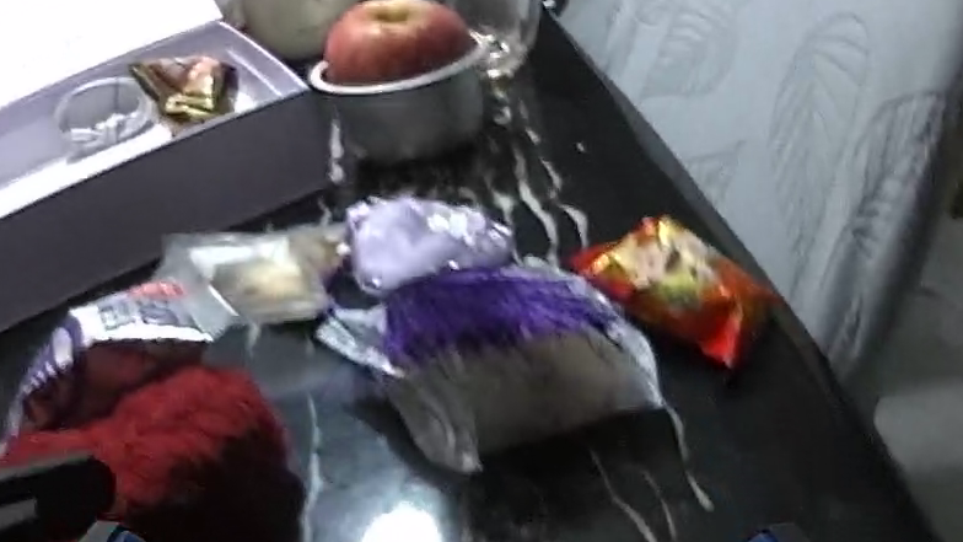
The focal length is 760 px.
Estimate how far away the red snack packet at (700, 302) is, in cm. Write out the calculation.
Physical size: about 6.0 cm
Endpoints: (616, 241), (753, 342)
Apparent size = sqrt((753 - 616)^2 + (342 - 241)^2) = 170 px
Distance from the camera = focal length * physical size / apparent size = 760 * 6.0 / 170 = 26.8 cm
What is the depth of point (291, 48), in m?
0.574
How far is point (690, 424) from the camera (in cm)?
24.0
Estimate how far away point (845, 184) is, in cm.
38.9
